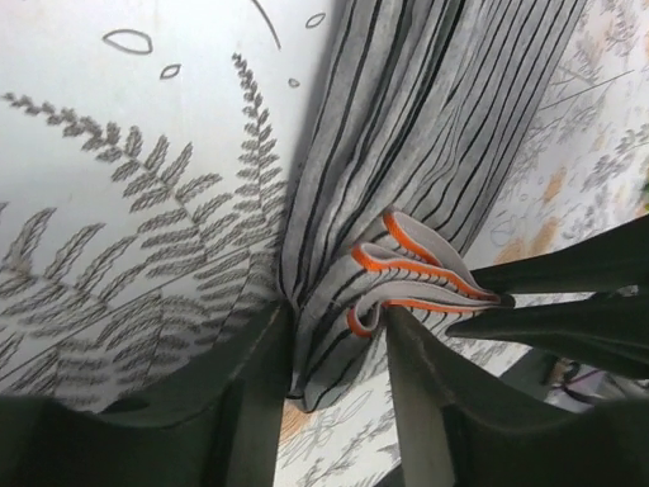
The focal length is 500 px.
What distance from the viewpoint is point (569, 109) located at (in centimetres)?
23.2

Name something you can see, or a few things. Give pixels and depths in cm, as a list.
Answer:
- strip (453, 109): 14.4 cm

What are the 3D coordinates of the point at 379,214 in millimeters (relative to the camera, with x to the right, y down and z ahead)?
(16, -8, 143)

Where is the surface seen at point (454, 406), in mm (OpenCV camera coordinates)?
(19, 24, 72)

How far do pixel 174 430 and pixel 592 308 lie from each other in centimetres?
13.3

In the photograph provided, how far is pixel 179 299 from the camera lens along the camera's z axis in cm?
12.4

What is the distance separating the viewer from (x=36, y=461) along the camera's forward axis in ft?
0.113

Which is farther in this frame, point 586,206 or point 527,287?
point 586,206

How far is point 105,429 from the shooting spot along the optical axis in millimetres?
42

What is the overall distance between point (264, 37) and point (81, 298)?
0.223 feet

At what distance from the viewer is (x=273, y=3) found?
10.6 centimetres

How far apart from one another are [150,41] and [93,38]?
10mm

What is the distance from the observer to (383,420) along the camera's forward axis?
0.796ft

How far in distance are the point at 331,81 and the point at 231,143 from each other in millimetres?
30

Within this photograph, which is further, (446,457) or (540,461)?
(446,457)

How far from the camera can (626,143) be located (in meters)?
0.318

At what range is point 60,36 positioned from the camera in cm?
8.3
